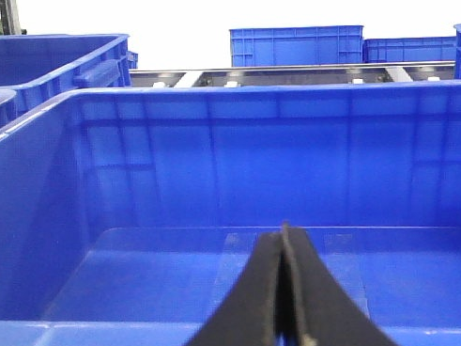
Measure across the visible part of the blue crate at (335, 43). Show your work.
Actual span ≈ 42.2 cm
Edge pixels: (231, 48), (361, 44)
Apparent span = sqrt((361 - 231)^2 + (48 - 44)^2) = 130 px
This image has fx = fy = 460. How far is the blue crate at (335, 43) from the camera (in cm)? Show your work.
Distance from the camera = focal length * actual span / apparent span = 460 * 42.2 / 130 = 149.3 cm
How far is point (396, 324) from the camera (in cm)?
38.2
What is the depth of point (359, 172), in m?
0.476
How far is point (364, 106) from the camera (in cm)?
45.0
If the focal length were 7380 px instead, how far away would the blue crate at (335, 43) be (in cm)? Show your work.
Distance from the camera = focal length * actual span / apparent span = 7380 * 42.2 / 130 = 2395.7 cm
